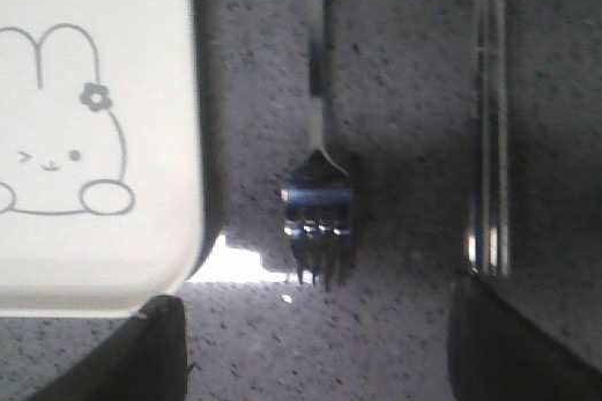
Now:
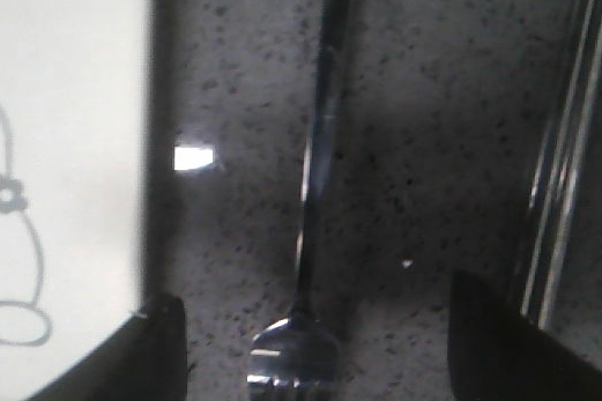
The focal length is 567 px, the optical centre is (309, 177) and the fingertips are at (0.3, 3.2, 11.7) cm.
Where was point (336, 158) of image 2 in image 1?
[330, 49]
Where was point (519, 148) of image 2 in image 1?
[459, 27]
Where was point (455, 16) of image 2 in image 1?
out of view
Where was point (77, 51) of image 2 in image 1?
out of view
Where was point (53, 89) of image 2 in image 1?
[126, 18]
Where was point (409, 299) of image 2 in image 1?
[400, 154]
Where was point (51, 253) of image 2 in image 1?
[131, 139]
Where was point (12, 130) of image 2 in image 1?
[98, 50]
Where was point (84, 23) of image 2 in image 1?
out of view
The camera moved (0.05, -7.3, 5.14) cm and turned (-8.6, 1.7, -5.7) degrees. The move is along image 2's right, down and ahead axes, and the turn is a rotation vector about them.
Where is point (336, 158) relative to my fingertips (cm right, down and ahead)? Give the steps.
Match in image 1: (330, 49)
Lens distortion: small
With the camera's turn undone = (330, 49) rotated by (8.6, -1.7, 5.7) degrees = (331, -42)
Shift in y = -42 − 158 = -200 px
Pixels from centre = -42 − 177 = -219 px
Depth = (focal length × move down − pixels from centre × move ahead) / shift = (567 × (-7.3) − (-219) × 5.14) / (-200) = (-4139.1 − (-1125.66)) / (-200) = -3013.44 / (-200) = 15.1 cm
Right of the camera = (x − centre x) × depth / focal length = (336 − 309) × 15.1 / 567 = 0.7 cm
Down from the camera = (y − centre y) × depth / focal length = (158 − 177) × 15.1 / 567 = -0.5 cm
Offset = (right, down, depth) − fingertips = (0.7, -0.5, 15.1) − (0.3, 3.2, 11.7) = (0.4, -3.7, 3.4) cm
If I closed now, would that point be between the fingertips? no
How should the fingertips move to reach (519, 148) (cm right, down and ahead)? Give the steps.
Match in image 1: (459, 27)
Lens distortion: small
With the camera's turn undone = (459, 27) rotated by (8.6, -1.7, 5.7) degrees = (467, -51)
Shift in y = -51 − 148 = -199 px
Pixels from centre = -51 − 177 = -228 px
Depth = (focal length × move down − pixels from centre × move ahead) / shift = (567 × (-7.3) − (-228) × 5.14) / (-199) = (-4139.1 − (-1171.92)) / (-199) = -2967.18 / (-199) = 14.9 cm
Right of the camera = (x − centre x) × depth / focal length = (519 − 309) × 14.9 / 567 = 5.5 cm
Down from the camera = (y − centre y) × depth / focal length = (148 − 177) × 14.9 / 567 = -0.8 cm
Offset = (right, down, depth) − fingertips = (5.5, -0.8, 14.9) − (0.3, 3.2, 11.7) = (5.2, -4.0, 3.2) cm
If I closed now, would that point be between the fingertips? no
